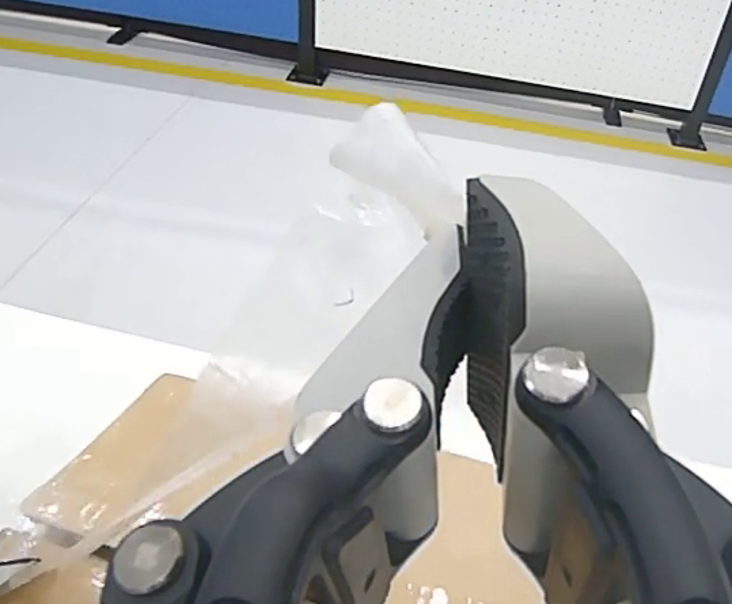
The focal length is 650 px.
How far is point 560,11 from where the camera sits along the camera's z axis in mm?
2055

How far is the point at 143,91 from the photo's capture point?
7.326 feet

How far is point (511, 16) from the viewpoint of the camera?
211.0 cm

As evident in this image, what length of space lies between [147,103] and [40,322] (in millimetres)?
1639

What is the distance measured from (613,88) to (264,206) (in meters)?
1.290

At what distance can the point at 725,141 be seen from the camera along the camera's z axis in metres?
2.202

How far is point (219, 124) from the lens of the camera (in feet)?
6.933

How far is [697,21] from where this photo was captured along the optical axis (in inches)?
76.98

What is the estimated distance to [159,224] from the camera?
5.727 ft

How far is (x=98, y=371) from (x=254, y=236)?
106.7 cm

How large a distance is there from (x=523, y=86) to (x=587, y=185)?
1.807 feet

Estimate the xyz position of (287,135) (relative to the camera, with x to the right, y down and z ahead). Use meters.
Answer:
(-0.257, -0.479, 2.075)

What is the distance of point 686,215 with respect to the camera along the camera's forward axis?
185.7 cm

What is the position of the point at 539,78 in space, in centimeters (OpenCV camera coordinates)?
(59.3, -75.1, 223.2)

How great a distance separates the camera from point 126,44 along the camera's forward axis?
2.489m

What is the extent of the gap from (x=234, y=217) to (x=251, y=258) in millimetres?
166

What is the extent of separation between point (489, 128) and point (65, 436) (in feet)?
5.834

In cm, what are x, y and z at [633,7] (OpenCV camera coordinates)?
(86.3, -93.9, 198.1)
